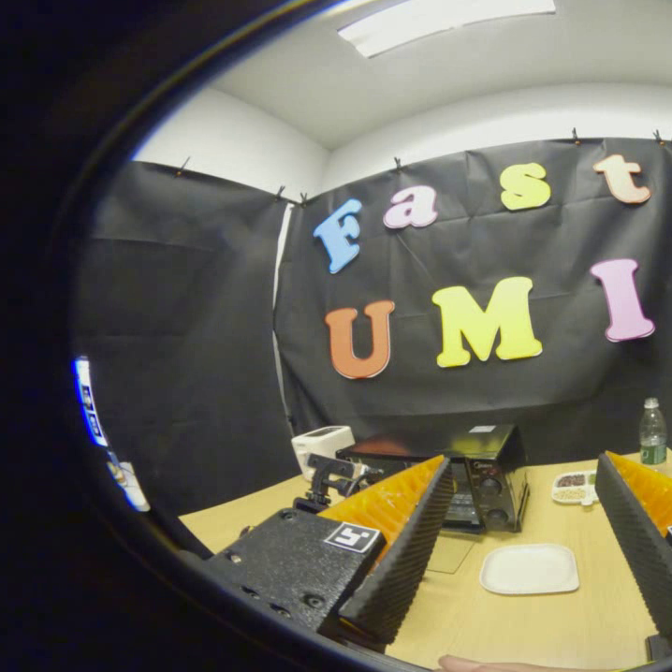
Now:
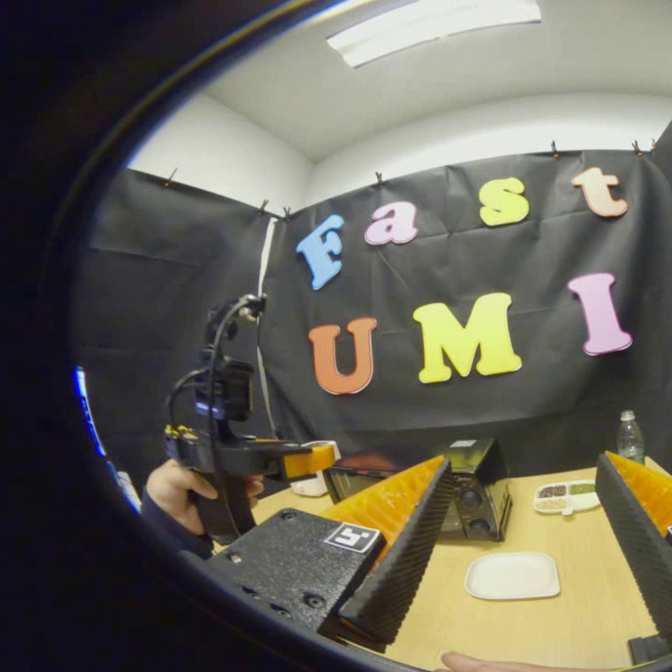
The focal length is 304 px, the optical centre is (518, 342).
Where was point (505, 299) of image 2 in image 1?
[526, 283]
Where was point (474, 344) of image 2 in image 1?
[494, 328]
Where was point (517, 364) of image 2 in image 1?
[537, 349]
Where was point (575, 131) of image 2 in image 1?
[596, 119]
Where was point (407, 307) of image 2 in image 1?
[426, 290]
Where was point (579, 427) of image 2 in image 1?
[601, 414]
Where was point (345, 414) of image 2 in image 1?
[361, 398]
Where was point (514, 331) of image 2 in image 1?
[535, 316]
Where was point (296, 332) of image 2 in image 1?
[312, 316]
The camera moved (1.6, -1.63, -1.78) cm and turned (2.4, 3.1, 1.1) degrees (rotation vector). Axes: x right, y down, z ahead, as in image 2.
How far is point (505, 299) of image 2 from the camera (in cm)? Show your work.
In image 1: (526, 283)
Lens distortion: too large to triangulate
Depth: about 108.9 cm
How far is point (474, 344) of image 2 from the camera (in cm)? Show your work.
In image 1: (494, 328)
Lens distortion: small
With the camera's turn undone = (494, 328) rotated by (-2.4, -3.1, -1.1) degrees = (477, 341)
Disparity in x = 477 - 474 = 3 px, too small to triangulate
Depth: about 106.3 cm
